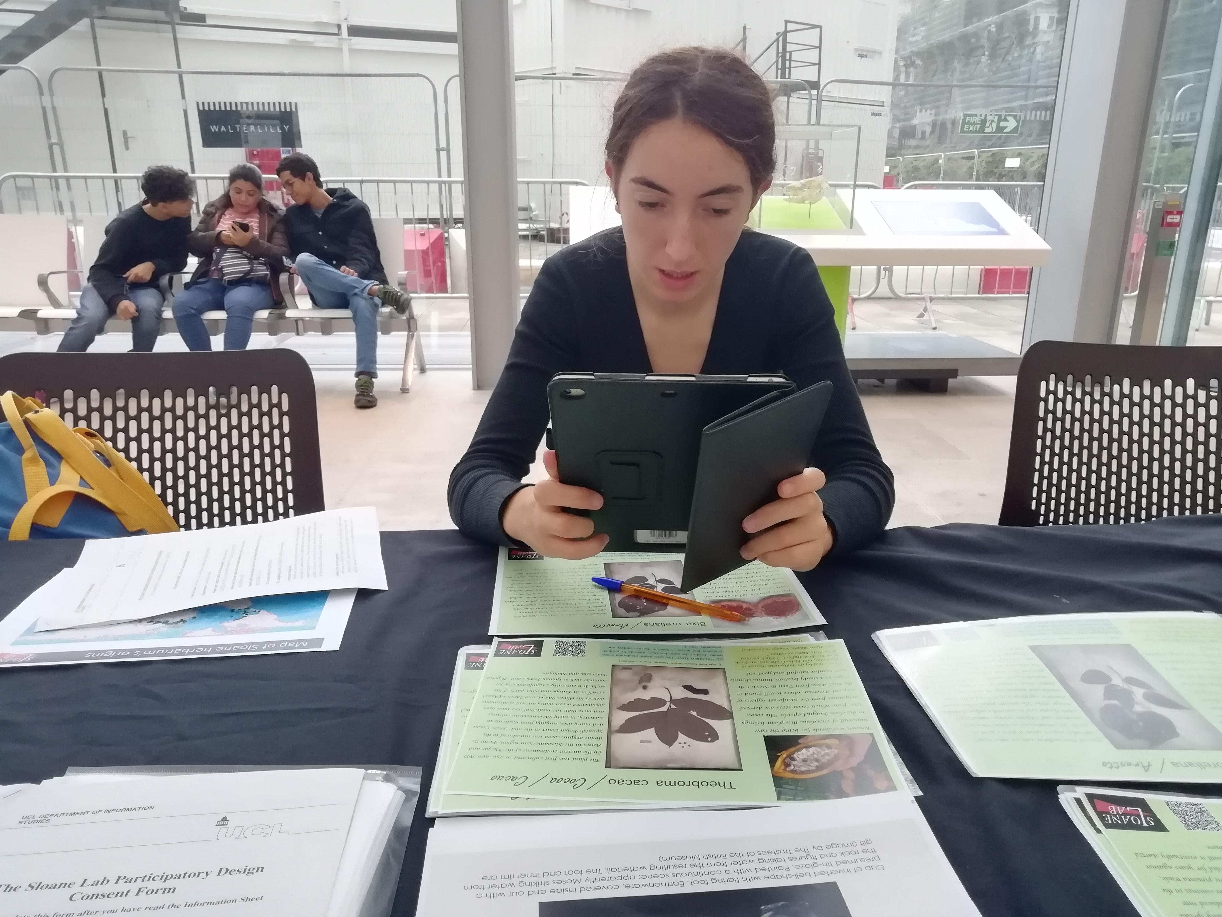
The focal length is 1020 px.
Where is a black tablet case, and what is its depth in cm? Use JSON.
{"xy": [672, 459], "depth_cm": 85.6}
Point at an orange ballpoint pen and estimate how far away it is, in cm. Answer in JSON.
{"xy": [669, 599], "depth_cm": 91.7}
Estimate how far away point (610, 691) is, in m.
0.781
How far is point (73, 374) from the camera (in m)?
1.183
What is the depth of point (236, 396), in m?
1.185
